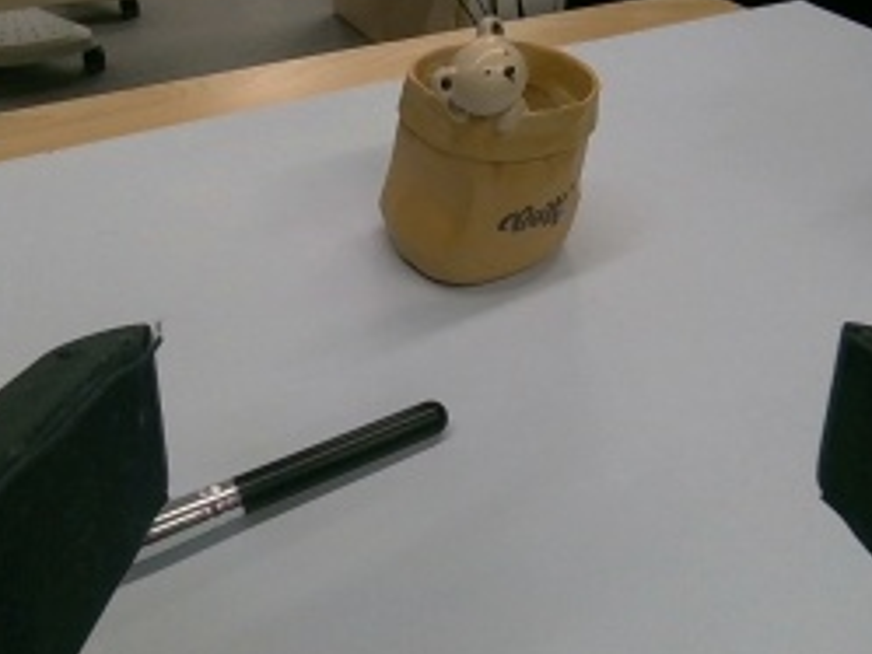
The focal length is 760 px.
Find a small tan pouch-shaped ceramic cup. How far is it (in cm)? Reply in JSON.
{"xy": [481, 183], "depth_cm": 28.6}
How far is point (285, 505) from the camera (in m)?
0.233
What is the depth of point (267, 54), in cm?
194.2
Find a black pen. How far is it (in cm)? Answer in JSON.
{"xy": [316, 463], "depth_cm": 23.5}
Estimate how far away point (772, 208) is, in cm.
38.3
